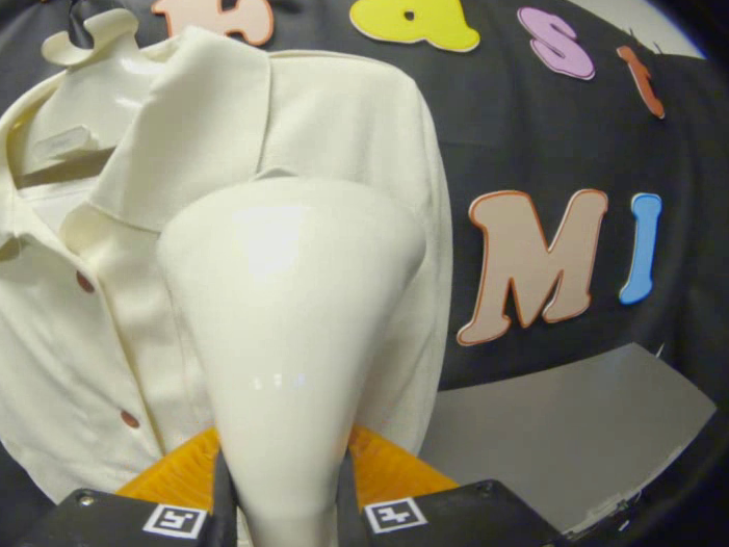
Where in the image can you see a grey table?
(552, 433)

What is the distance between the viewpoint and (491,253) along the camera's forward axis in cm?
45.1

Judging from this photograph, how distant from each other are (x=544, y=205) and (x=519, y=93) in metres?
0.19

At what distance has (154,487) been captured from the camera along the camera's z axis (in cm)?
6.5

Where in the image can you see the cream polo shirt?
[53, 339]

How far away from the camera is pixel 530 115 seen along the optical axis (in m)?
0.39

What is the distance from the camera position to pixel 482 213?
0.43m

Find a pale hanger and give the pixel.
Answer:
(105, 80)

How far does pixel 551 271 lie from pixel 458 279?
174 mm

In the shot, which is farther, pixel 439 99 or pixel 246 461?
pixel 439 99

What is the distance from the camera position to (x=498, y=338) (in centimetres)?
50.6

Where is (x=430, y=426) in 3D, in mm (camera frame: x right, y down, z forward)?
(81, 191, 331)

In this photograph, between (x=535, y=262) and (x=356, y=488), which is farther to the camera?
(x=535, y=262)

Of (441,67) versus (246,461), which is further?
(441,67)

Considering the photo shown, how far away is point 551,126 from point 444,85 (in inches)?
7.32

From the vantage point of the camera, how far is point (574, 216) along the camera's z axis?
45.2 centimetres

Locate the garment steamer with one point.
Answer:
[282, 328]

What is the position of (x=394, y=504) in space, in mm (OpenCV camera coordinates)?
(12, 68, 66)

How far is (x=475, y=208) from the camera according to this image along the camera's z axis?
42.5 centimetres

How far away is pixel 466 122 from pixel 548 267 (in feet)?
0.91

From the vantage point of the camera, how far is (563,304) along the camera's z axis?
1.651 ft
